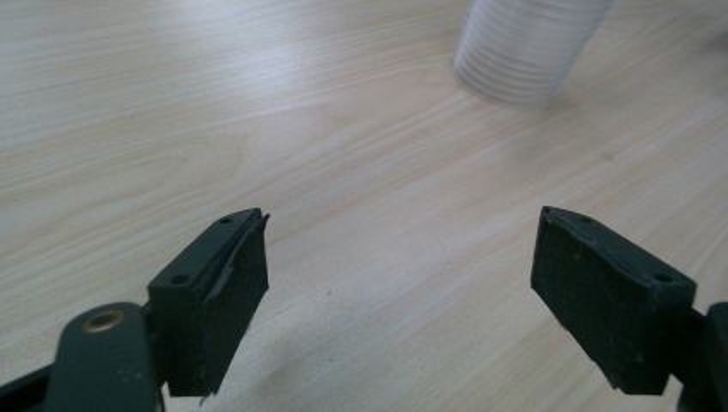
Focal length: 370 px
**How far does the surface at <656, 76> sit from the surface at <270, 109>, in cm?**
approximately 27.4 cm

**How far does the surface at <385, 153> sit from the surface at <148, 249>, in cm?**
approximately 11.4 cm

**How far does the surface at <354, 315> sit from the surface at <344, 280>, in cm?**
approximately 1.4 cm

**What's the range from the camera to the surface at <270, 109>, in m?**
approximately 0.200 m

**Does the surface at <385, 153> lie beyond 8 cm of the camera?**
yes

